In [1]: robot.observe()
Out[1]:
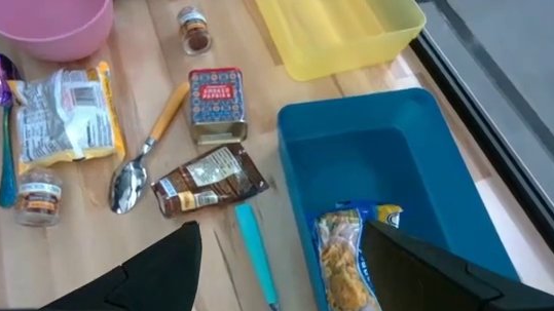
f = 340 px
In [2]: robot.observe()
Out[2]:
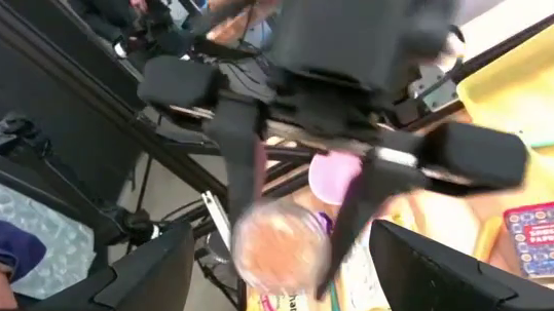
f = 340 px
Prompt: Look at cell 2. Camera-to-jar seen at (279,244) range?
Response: It's 5.1 inches away.

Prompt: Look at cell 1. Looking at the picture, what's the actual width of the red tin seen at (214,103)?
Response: It measures about 2.5 inches.

